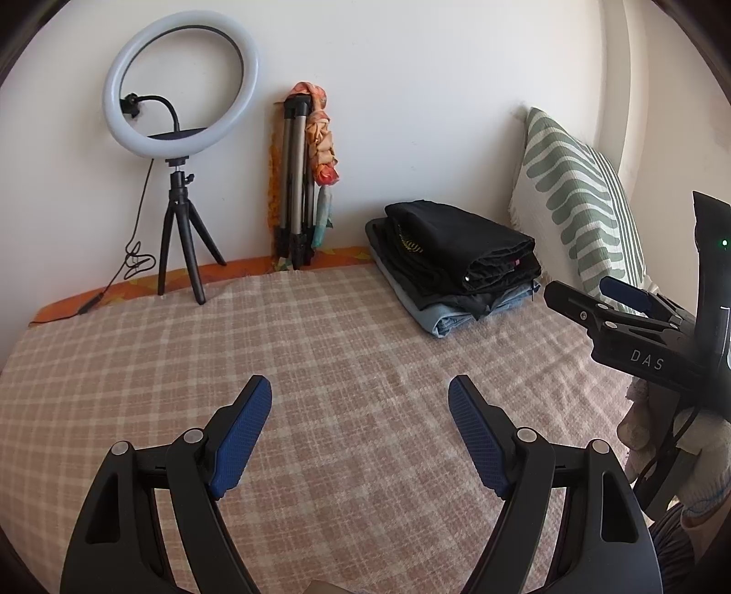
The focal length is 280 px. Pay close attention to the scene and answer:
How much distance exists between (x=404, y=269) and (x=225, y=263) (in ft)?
1.088

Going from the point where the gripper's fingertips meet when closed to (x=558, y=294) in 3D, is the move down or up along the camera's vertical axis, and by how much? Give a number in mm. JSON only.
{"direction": "up", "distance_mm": 41}

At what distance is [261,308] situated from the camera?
391 millimetres

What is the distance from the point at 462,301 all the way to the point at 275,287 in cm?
28.6

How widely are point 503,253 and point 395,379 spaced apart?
24.0 centimetres

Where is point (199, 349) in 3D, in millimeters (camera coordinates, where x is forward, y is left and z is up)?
(311, 203, -58)

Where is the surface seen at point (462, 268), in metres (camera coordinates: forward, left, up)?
(0.349, -0.134, 0.046)

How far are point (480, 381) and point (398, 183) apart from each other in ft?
1.373

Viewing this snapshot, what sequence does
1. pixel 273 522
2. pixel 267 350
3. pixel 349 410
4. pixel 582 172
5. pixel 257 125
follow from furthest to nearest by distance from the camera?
1. pixel 582 172
2. pixel 257 125
3. pixel 267 350
4. pixel 349 410
5. pixel 273 522

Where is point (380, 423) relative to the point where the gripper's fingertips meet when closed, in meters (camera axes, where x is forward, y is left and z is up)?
(0.132, -0.021, -0.085)

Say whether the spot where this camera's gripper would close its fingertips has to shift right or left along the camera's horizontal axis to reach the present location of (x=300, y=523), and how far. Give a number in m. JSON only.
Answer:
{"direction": "left", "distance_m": 0.048}

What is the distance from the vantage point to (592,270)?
1.528 ft

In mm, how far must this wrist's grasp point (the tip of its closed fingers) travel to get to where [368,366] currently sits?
197

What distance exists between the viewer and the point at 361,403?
0.924 feet

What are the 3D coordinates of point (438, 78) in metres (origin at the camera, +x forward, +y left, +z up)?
(0.420, -0.160, 0.459)

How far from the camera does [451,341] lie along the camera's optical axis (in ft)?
1.224

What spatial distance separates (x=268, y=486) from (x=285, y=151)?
0.452m

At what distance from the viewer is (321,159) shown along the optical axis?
0.395 metres

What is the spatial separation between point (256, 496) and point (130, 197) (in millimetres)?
505

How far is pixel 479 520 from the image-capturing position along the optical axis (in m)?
0.177

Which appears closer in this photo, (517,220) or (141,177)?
(141,177)

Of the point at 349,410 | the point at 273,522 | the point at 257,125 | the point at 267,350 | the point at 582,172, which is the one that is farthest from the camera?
the point at 582,172

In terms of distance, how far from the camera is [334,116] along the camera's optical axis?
0.416 metres

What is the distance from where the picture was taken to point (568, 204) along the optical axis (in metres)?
0.494

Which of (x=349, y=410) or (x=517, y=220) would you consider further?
(x=517, y=220)

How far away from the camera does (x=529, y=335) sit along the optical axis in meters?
0.400

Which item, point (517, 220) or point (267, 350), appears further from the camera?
point (517, 220)
